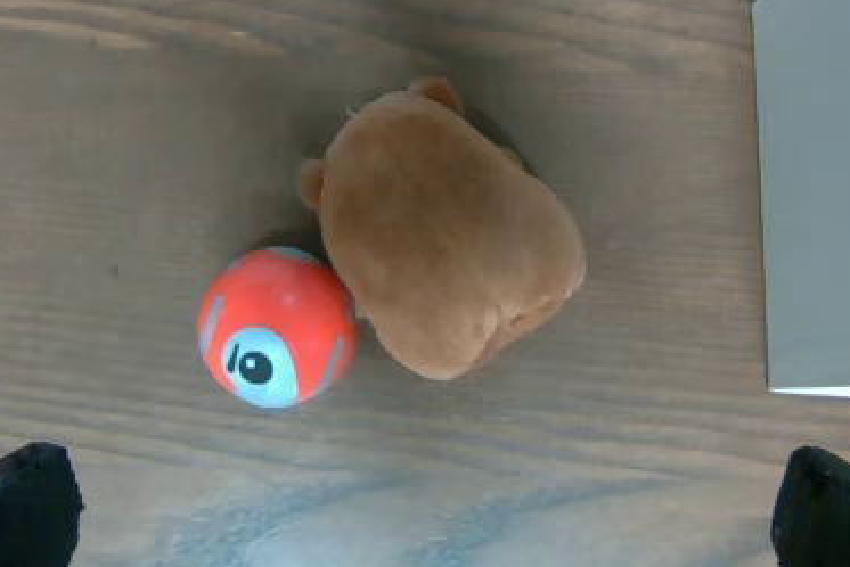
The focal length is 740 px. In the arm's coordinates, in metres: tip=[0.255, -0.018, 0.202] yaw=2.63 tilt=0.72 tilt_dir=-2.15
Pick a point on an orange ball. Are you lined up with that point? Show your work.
Orange ball: at (276, 315)
Going straight down, the gripper lands at: (379, 442)
Gap right in the picture ≈ -0.037 m
Gap up in the picture ≈ 0.043 m
Picture right, in the arm's axes = (cos(yaw), sin(yaw)) = (cos(2.63), sin(2.63)) = (-0.872, 0.490)
Picture up, in the arm's axes = (-sin(yaw), cos(yaw)) = (-0.490, -0.872)
Move = gap right · picture right + gap up · picture up = -0.037 · (-0.872, 0.490) + 0.043 · (-0.490, -0.872) = (0.011, -0.056) m
Target = tip + move = (0.255, -0.018) + (0.011, -0.056) = (0.266, -0.074) m
Distance to move = √(0.011² + (-0.056)²) = 0.057 m
Lined up (within 0.02 m)? 0.057 ≥ 0.02, so no
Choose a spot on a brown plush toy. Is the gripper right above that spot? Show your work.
Brown plush toy: at (452, 244)
Going straight down, the gripper lands at: (379, 442)
Gap right in the picture ≈ 0.020 m
Gap up in the picture ≈ 0.063 m
Picture right, in the arm's axes = (cos(yaw), sin(yaw)) = (cos(2.63), sin(2.63)) = (-0.872, 0.490)
Picture up, in the arm's axes = (-sin(yaw), cos(yaw)) = (-0.490, -0.872)
Move = gap right · picture right + gap up · picture up = 0.020 · (-0.872, 0.490) + 0.063 · (-0.490, -0.872) = (-0.048, -0.045) m
Target = tip + move = (0.255, -0.018) + (-0.048, -0.045) = (0.207, -0.063) m
Distance to move = √((-0.048)² + (-0.045)²) = 0.066 m
Lined up (within 0.02 m)? 0.066 ≥ 0.02, so no
